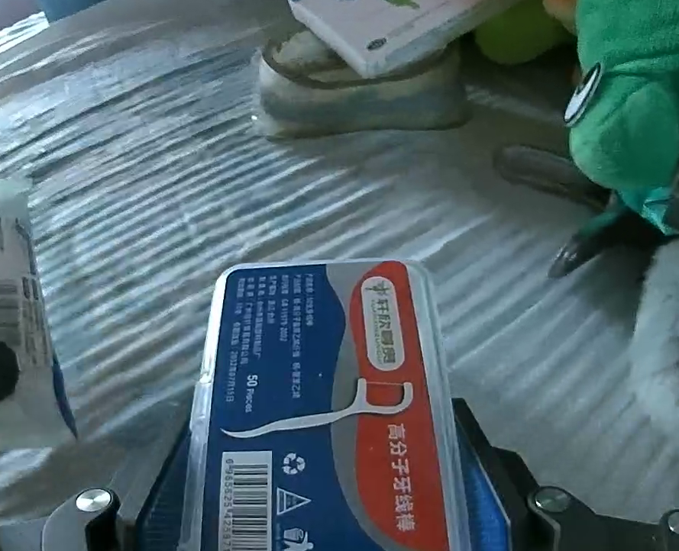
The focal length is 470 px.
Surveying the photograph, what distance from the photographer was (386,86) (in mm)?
193

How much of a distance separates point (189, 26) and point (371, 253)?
1.094 feet

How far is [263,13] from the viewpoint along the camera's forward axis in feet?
1.234

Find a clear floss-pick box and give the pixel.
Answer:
[326, 419]

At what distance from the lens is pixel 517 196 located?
19.2 cm

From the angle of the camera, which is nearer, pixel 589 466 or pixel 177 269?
pixel 589 466

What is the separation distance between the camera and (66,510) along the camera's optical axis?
0.065m

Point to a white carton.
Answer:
(395, 7)

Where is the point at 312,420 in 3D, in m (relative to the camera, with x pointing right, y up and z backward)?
(-0.005, -0.029, -0.092)

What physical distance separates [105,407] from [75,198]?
0.130 meters

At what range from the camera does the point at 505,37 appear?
226mm

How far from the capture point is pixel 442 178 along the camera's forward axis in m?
0.202

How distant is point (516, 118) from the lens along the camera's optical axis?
23.3 centimetres

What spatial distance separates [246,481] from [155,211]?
0.497ft

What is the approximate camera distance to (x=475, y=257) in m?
0.171

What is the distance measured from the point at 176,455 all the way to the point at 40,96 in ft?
1.223

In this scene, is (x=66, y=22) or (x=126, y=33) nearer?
(x=126, y=33)

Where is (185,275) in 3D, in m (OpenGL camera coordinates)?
(-0.059, 0.000, -0.174)

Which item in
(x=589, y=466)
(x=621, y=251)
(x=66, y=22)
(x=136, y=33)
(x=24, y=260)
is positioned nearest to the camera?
(x=589, y=466)
